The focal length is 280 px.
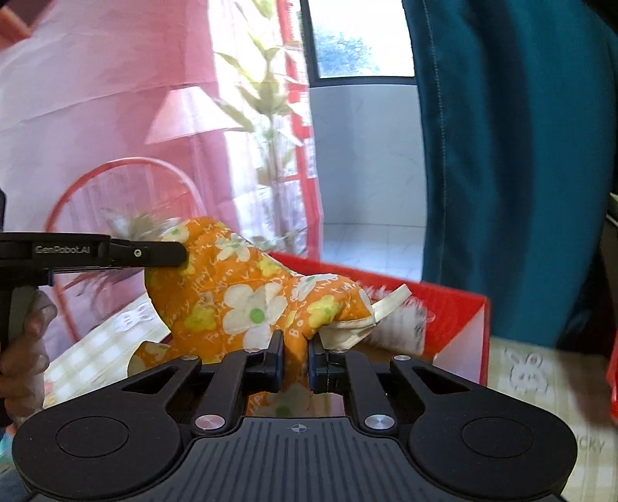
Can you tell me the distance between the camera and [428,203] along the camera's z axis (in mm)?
365

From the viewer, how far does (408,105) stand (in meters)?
1.51

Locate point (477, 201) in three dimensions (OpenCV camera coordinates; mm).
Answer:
(245, -92, 324)

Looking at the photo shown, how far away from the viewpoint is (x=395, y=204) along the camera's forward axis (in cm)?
187.4

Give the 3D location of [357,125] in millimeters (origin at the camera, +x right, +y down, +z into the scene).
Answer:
(405, -945, 1688)

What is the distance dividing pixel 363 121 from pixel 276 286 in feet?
6.07

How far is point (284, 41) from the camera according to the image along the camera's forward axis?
0.70 metres

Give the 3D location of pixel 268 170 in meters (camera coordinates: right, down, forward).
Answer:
(-0.080, -0.300, 0.826)

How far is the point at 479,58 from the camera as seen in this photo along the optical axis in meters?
0.22

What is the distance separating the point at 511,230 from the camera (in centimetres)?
30.2

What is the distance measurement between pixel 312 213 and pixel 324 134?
104.5 cm

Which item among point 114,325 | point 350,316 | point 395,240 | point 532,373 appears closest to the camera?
point 350,316

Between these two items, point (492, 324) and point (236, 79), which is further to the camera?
point (236, 79)

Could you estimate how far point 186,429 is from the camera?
0.05m

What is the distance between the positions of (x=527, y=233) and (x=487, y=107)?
16.8 cm

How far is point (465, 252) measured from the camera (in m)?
0.37

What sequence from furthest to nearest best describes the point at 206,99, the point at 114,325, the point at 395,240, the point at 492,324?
1. the point at 395,240
2. the point at 206,99
3. the point at 114,325
4. the point at 492,324

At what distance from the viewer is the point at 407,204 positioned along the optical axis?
1842 mm

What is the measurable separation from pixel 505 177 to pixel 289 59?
2.566 ft

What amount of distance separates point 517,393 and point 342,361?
14.43 inches

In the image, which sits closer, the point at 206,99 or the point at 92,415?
the point at 92,415

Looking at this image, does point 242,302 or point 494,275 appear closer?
point 242,302

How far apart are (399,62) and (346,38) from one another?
393 mm
